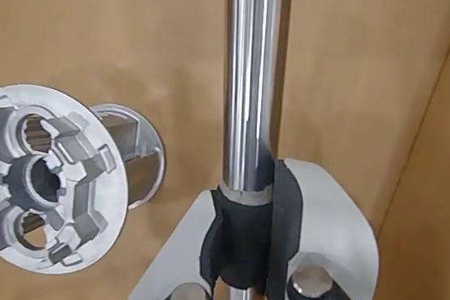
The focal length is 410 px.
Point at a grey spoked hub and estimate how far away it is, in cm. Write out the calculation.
Position in the image: (48, 174)
Endpoints: (28, 270), (71, 97)
Apparent size = sqrt((71 - 28)^2 + (270 - 97)^2) = 178 px
Real size: about 5.8 cm
Distance = focal length * real size / apparent size = 410 * 5.8 / 178 = 13.4 cm
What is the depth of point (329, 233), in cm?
9.7
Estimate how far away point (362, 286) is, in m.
0.090
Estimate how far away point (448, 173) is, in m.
0.123
